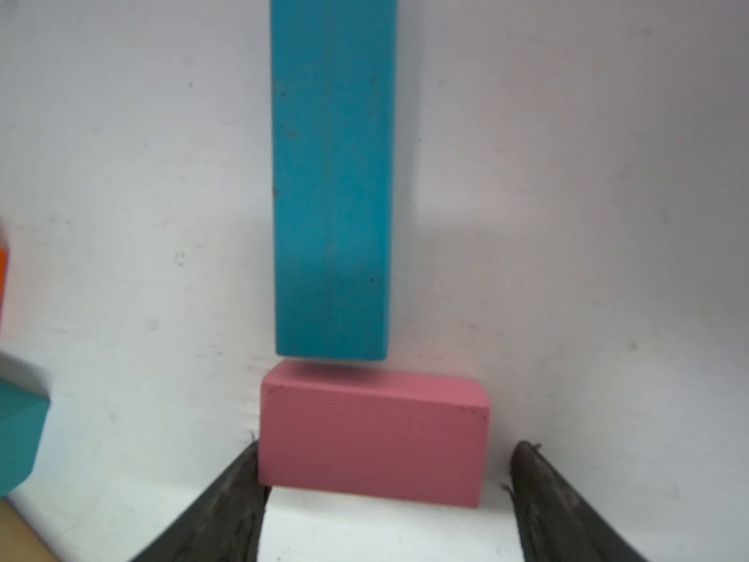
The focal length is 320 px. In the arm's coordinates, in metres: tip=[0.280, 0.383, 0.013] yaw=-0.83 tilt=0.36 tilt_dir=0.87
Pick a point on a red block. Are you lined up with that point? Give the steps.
Red block: pixel (373, 432)
Going straight down, the gripper lands at: (397, 463)
Gap right in the image ≈ -0.007 m
Gap up in the image ≈ 0.020 m
Image right, in the arm's axes = (cos(yaw), sin(yaw)) = (cos(-0.83), sin(-0.83)) = (0.675, -0.738)
Image up, in the arm's axes = (-sin(yaw), cos(yaw)) = (0.738, 0.675)
Move = gap right × image right + gap up × image up = -0.007 × (0.675, -0.738) + 0.020 × (0.738, 0.675) = (0.010, 0.019) m
Goal = tip + move = (0.280, 0.383) + (0.010, 0.019) = (0.290, 0.402) m
Length of the move = √(0.010² + 0.019²) = 0.021 m
Lined up (within 0.02 m)? 0.021 ≥ 0.02, so no
